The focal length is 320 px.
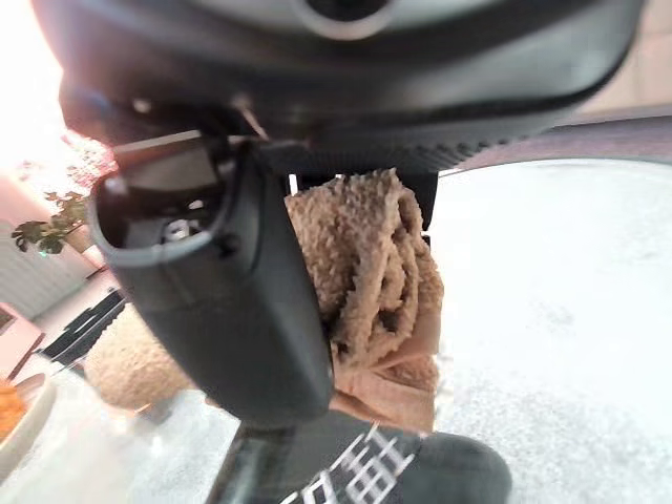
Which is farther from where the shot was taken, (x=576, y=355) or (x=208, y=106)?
(x=576, y=355)

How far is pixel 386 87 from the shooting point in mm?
47

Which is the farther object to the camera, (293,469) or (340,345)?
(293,469)

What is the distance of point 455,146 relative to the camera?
63 mm

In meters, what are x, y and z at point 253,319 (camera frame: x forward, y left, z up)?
(0.063, 0.016, -0.011)

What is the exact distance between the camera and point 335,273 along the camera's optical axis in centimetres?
8.5

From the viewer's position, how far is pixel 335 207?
8.9cm

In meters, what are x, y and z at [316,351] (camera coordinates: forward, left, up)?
(0.078, 0.005, -0.022)

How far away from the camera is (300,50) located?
4.5 cm

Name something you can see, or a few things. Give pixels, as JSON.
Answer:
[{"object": "cloth", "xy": [368, 273]}]

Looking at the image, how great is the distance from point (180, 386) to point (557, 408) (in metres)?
0.172

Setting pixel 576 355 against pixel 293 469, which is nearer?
pixel 293 469

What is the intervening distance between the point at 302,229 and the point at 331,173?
0.057ft

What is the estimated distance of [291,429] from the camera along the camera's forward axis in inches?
5.77

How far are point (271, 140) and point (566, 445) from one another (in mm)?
172

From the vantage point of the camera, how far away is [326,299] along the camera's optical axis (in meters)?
0.085

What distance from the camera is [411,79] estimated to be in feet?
0.152

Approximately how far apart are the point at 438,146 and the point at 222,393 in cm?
7.1
